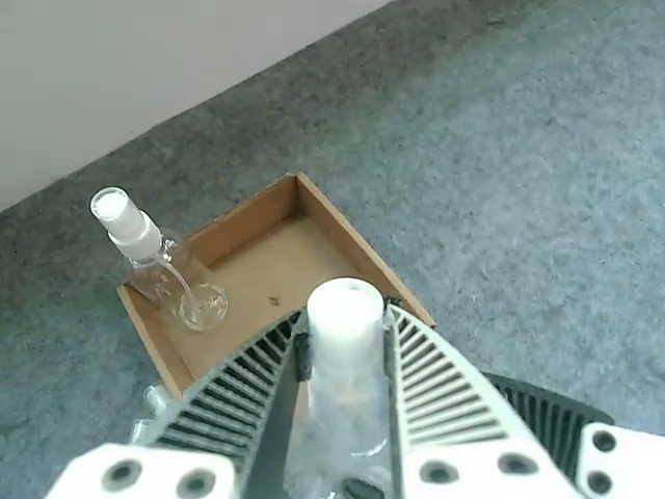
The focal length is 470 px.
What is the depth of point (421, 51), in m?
0.454
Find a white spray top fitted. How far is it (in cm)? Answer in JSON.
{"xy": [157, 259], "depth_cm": 26.2}
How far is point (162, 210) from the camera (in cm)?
39.7
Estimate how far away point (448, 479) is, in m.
0.075
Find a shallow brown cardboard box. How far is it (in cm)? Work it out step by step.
Location: (348, 237)
Endpoints: (161, 376), (367, 243)
Span in pixels = √((367 - 161)² + (376 - 243)²) = 245 px
Actual span ≈ 15.2 cm
Depth = focal length × actual span / span in pixels = 470 × 15.2 / 245 = 29.2 cm
